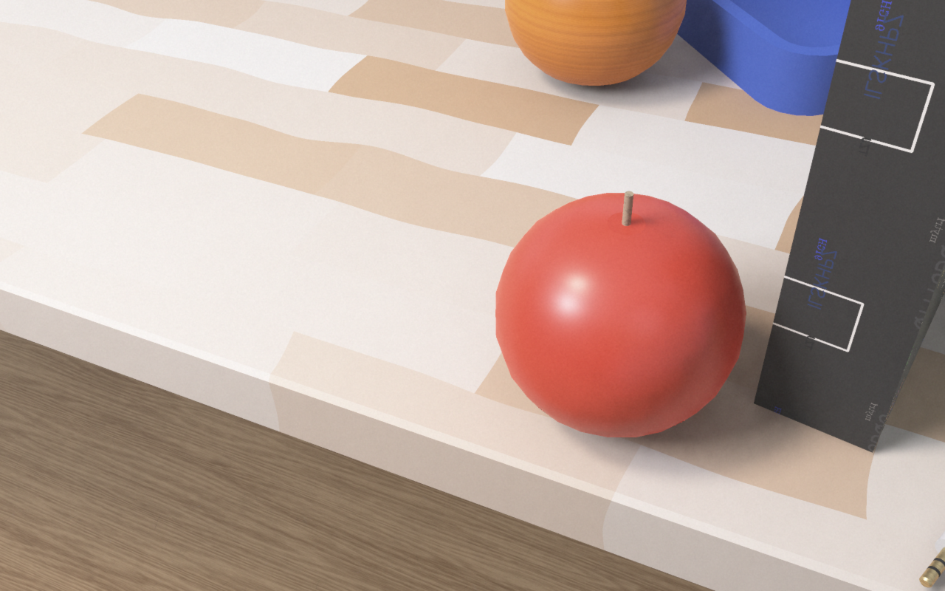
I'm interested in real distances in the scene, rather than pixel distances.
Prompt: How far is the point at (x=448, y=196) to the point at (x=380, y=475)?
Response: Just about 95.3 centimetres.

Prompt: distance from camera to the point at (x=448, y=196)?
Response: It's 40.1 centimetres away.

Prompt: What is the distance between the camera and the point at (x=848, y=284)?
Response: Maybe 26.3 centimetres.

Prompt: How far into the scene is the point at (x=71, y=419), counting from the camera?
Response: The depth is 139.7 centimetres.

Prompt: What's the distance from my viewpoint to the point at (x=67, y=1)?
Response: 55.7 centimetres or so.

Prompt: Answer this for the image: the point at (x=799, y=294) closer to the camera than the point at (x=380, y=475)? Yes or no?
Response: Yes

